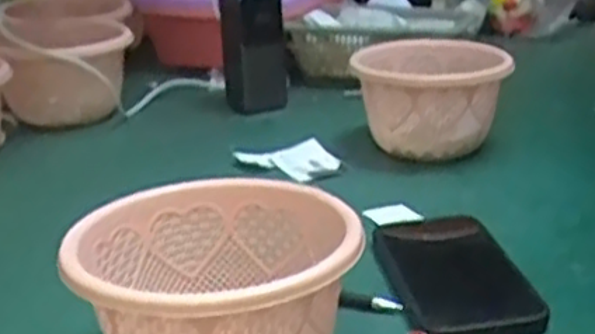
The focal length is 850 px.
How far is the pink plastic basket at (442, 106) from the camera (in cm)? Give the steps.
Edge pixels: (349, 65), (515, 65)
True size ≈ 15.4 cm
Apparent size = 515 − 349 = 166 px
Depth = focal length × true size / apparent size = 850 × 15.4 / 166 = 78.9 cm
